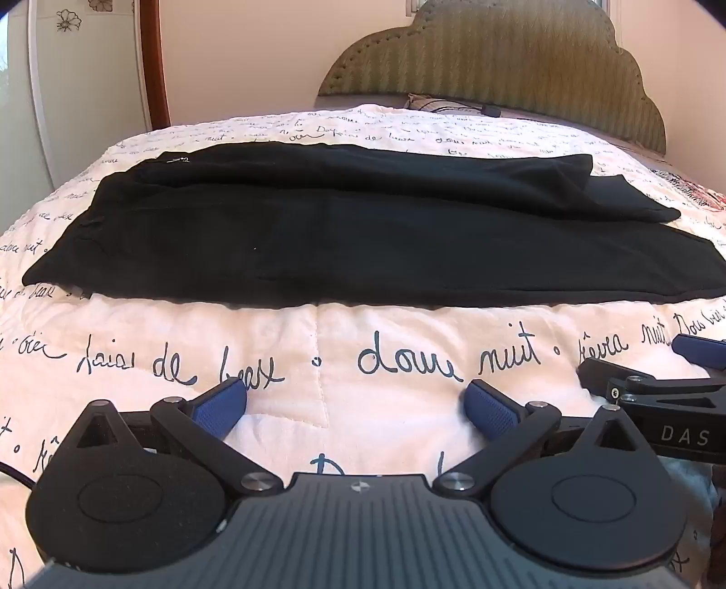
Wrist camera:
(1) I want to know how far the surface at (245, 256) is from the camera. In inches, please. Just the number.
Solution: 7.2
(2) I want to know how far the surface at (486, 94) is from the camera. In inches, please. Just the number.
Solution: 48.8
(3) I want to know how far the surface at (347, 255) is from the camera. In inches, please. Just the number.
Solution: 7.0
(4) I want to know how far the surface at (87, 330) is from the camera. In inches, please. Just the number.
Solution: 5.9
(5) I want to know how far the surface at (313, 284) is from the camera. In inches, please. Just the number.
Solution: 6.5
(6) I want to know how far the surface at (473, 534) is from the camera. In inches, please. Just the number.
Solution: 1.9
